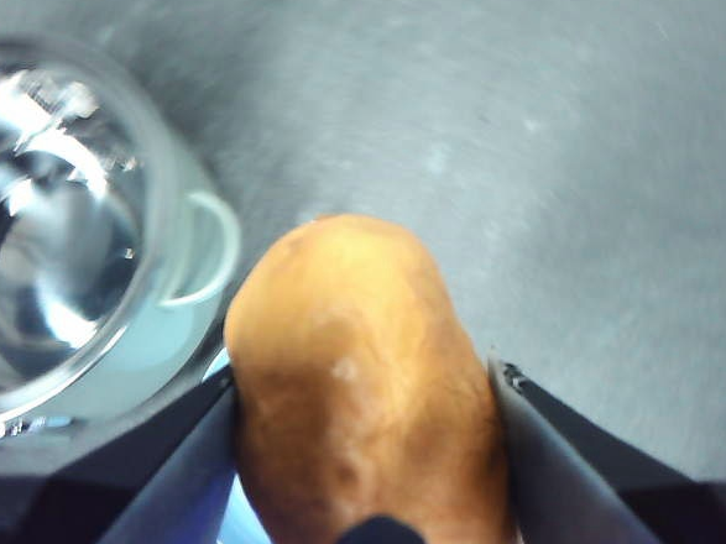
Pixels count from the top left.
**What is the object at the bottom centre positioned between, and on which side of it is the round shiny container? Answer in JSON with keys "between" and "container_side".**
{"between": "the gripper's two fingers", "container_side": "left"}

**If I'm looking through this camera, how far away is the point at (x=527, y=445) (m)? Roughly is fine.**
0.11 m

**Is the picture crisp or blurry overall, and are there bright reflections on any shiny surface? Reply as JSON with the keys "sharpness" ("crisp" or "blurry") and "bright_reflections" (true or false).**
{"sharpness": "blurry", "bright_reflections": true}

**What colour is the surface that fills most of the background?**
Grey

